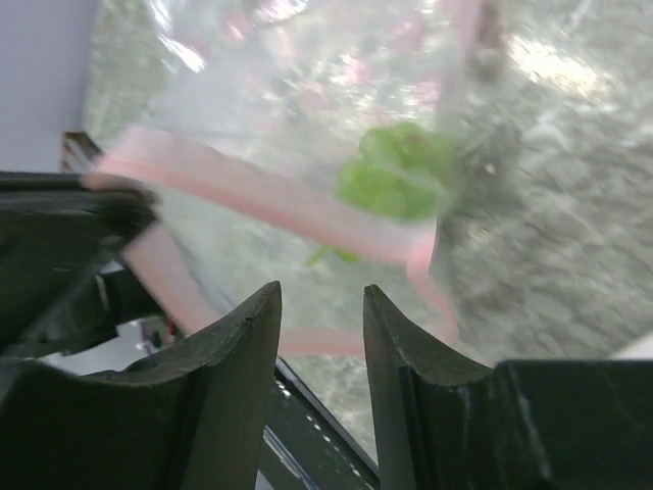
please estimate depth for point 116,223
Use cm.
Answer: approx. 11.8 cm
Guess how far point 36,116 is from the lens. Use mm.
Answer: approx. 550 mm
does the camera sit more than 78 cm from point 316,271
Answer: no
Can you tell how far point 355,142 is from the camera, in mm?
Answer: approx. 300 mm
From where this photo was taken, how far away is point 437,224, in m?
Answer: approx. 0.273 m
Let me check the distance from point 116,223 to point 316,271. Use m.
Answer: approx. 0.235 m
